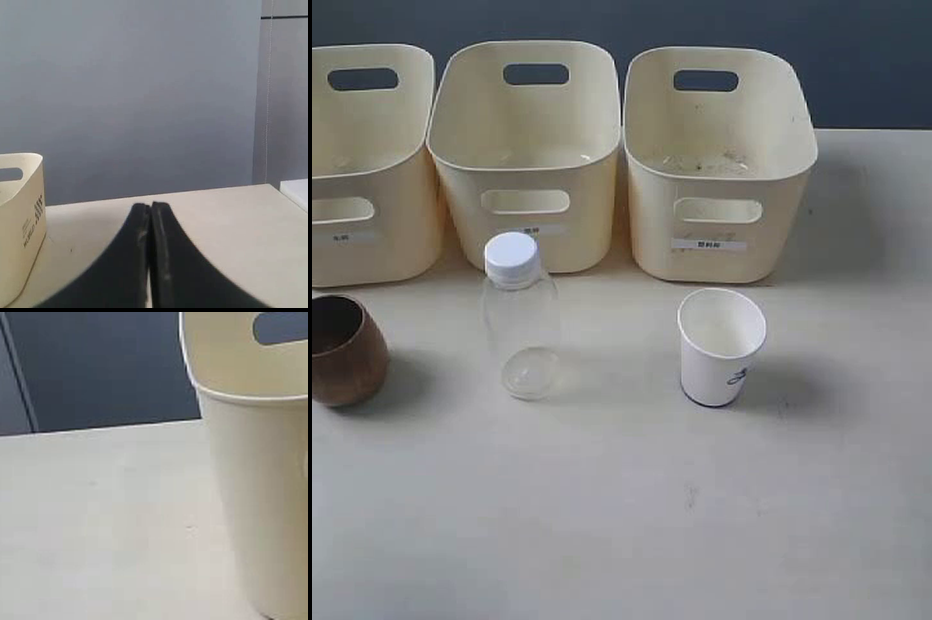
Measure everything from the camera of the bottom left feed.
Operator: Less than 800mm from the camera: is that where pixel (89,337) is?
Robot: no
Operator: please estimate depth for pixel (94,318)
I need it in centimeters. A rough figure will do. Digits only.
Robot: 104
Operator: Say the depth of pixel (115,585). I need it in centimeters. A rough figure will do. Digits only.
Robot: 51
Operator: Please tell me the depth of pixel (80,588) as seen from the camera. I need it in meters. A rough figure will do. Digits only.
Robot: 0.52
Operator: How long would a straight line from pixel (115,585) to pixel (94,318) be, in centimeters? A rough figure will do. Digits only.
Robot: 60
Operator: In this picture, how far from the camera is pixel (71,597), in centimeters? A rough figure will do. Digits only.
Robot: 51
